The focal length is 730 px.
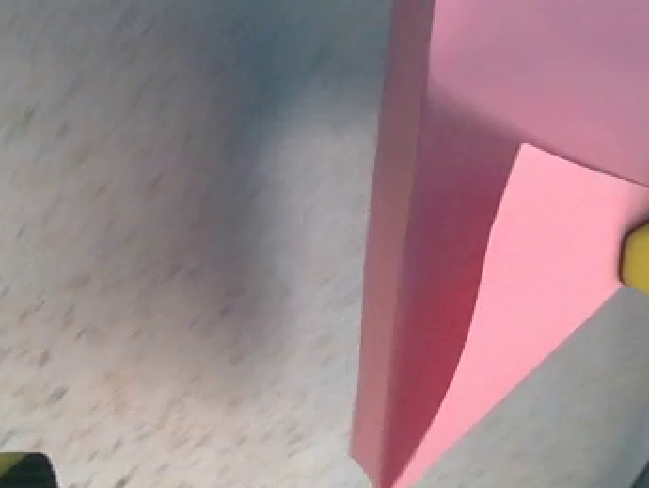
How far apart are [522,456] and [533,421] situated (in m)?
0.02

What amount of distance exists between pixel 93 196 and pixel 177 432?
86mm

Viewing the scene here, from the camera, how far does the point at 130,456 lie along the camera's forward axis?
0.25m

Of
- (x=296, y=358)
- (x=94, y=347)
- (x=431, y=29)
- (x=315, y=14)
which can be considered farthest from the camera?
(x=315, y=14)

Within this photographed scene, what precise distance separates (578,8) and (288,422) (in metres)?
0.19

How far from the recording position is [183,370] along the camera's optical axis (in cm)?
26.5

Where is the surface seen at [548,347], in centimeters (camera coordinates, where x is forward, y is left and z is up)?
(18.5, -5.7, -2.6)

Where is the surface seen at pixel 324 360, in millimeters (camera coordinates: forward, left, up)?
(316, 0, -50)

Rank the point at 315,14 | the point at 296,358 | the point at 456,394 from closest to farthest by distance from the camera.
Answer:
the point at 456,394 → the point at 296,358 → the point at 315,14

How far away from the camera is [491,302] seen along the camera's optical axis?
167mm

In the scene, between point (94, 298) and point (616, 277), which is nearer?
point (616, 277)

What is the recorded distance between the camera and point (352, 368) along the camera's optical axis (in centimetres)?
32.8

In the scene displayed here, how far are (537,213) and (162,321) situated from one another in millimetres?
145

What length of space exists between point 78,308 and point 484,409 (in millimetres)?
135

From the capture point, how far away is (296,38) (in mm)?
330

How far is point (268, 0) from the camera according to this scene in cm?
32.1

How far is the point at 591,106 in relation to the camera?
0.625 ft

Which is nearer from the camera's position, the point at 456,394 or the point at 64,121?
the point at 456,394

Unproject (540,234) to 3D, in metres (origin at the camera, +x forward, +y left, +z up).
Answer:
(0.171, -0.051, 0.002)

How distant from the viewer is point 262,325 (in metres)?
0.29

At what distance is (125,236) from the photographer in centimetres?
25.6

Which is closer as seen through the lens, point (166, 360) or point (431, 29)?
point (431, 29)

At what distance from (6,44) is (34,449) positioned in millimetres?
125
